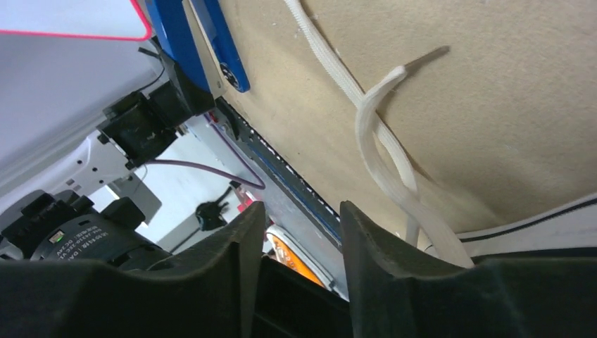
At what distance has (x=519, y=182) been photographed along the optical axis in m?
0.120

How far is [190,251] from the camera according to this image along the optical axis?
8.6cm

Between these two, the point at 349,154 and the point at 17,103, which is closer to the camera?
the point at 349,154

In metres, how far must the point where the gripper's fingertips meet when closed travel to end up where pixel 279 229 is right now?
0.690

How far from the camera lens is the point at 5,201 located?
62.1cm

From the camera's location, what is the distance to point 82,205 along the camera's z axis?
22.1cm

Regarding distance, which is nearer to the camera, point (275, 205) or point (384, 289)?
point (384, 289)

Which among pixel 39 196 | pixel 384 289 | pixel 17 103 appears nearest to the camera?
pixel 384 289

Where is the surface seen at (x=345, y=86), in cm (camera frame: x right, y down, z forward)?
(2.2, -4.7, 16.5)

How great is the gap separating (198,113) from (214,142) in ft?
1.514

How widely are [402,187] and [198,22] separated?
20.1cm

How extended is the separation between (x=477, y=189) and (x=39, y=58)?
29.92 inches

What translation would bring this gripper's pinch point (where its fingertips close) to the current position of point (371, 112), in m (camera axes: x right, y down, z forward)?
(0.036, -0.047, 0.006)

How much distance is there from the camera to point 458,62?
0.106 metres

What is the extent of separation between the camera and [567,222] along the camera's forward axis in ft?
0.377

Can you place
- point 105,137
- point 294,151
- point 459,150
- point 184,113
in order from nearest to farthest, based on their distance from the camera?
point 459,150 → point 294,151 → point 105,137 → point 184,113

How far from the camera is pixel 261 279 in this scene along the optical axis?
14.9 centimetres

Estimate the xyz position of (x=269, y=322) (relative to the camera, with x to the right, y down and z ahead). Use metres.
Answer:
(-0.016, 0.069, 0.142)

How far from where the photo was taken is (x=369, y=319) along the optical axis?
0.292 ft

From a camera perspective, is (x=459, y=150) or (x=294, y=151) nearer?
(x=459, y=150)

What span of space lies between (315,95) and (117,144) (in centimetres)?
31.9

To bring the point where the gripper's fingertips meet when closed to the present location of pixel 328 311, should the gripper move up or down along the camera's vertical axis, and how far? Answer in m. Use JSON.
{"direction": "down", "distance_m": 0.050}

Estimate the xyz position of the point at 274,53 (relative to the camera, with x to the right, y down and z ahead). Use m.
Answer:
(-0.021, -0.083, 0.210)

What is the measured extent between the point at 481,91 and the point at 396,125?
0.176ft

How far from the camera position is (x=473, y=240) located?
17.2 centimetres

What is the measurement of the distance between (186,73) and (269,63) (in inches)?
2.92

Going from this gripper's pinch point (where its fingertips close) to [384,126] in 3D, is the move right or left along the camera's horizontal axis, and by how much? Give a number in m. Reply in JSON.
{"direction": "right", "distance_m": 0.045}
